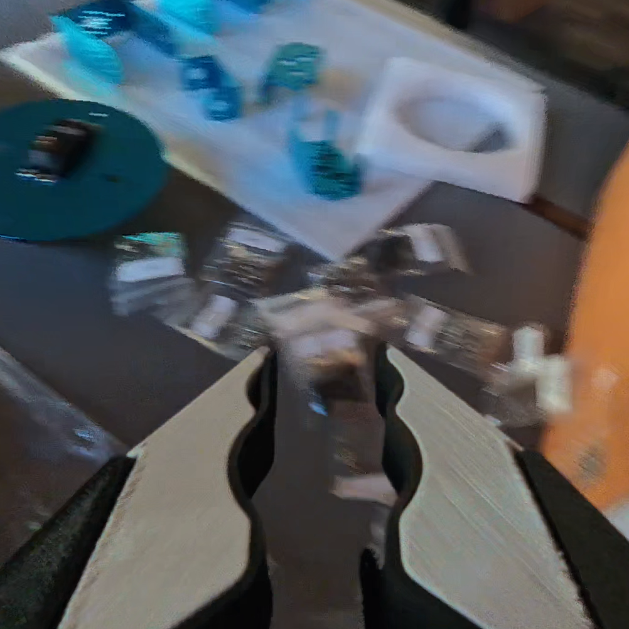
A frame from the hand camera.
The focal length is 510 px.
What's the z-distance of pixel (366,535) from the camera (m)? approximately 0.207 meters
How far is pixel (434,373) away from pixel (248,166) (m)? approximately 0.192 meters
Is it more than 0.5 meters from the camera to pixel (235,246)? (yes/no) no
